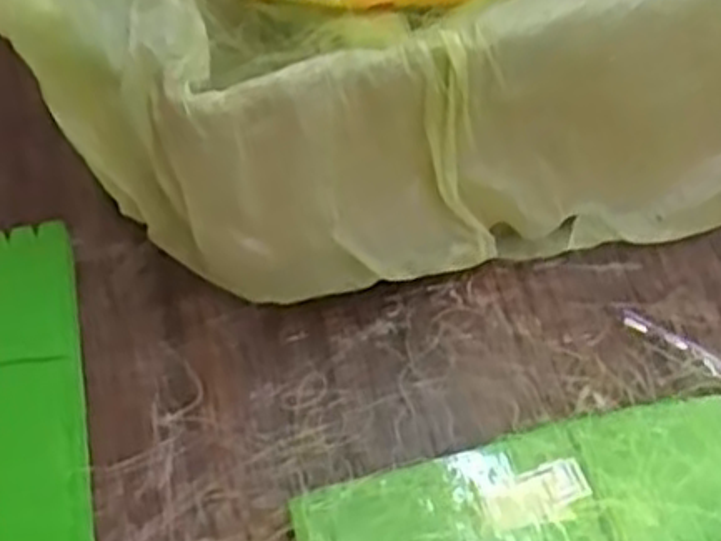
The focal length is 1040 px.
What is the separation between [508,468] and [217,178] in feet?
0.44

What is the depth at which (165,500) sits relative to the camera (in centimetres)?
34.8

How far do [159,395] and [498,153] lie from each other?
5.83 inches

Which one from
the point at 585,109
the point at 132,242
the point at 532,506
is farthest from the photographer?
the point at 132,242

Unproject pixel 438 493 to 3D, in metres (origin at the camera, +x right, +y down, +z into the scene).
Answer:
(0.025, 0.072, 0.332)

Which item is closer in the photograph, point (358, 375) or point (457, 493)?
point (457, 493)

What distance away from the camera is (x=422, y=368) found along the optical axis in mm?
378

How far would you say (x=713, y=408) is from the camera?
0.35 meters

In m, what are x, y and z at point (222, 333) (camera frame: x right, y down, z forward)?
(-0.052, 0.024, 0.388)

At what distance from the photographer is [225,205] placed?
1.149 feet

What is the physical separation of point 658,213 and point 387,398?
0.13m

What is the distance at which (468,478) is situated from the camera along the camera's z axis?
13.19 inches

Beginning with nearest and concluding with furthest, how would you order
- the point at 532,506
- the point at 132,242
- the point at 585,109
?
the point at 532,506
the point at 585,109
the point at 132,242

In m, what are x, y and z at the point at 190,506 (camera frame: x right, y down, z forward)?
(-0.057, 0.079, 0.346)

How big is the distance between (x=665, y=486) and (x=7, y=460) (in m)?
0.22

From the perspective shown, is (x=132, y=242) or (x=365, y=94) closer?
(x=365, y=94)

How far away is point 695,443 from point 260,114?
18.0cm

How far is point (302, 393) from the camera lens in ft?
1.22

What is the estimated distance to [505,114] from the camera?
14.04 inches

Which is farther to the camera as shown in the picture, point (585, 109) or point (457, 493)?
point (585, 109)

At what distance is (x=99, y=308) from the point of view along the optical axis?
0.40 m

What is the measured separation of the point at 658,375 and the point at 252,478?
0.15 metres

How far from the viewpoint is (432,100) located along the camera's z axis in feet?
1.15
